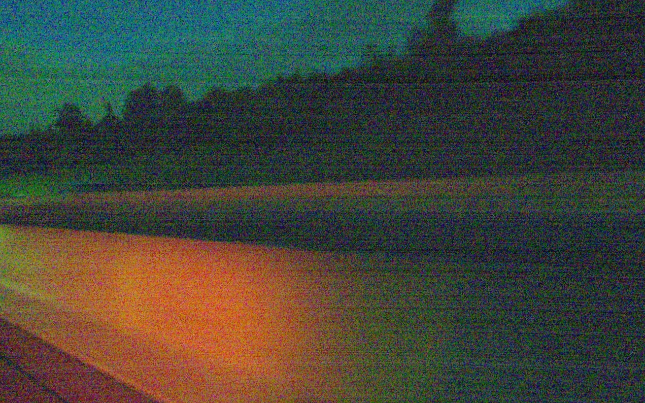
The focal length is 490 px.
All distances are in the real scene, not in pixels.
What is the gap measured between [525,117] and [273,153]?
24.4 metres

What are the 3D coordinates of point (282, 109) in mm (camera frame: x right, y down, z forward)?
(-4095, -9198, 50686)

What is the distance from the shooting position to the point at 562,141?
26.3 meters

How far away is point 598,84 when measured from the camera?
2974 cm

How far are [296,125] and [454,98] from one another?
15073 mm

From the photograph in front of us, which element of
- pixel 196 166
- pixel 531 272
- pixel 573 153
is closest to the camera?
pixel 531 272

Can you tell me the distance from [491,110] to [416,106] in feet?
23.7

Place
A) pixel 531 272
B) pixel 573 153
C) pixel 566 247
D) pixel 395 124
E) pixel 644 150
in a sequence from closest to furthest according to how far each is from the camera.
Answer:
pixel 531 272 → pixel 566 247 → pixel 644 150 → pixel 573 153 → pixel 395 124

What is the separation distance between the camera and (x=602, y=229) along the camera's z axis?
3.26 m

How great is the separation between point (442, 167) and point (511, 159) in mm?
4251

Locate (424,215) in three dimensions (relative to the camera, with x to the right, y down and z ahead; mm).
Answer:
(913, 121, 4344)

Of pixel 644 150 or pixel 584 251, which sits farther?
pixel 644 150

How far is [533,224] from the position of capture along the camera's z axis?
3.63m

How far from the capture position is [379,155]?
35.4 m

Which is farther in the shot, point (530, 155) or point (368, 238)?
point (530, 155)

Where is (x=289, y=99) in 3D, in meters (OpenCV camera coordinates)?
(-4.71, -14.42, 72.06)

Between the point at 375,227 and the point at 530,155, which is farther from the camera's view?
the point at 530,155

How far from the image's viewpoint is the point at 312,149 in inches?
1714

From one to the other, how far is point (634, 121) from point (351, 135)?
2240cm

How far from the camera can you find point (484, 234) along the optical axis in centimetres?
393

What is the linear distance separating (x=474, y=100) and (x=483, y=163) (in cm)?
948

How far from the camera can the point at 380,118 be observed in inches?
1661

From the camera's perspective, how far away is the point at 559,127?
2777cm
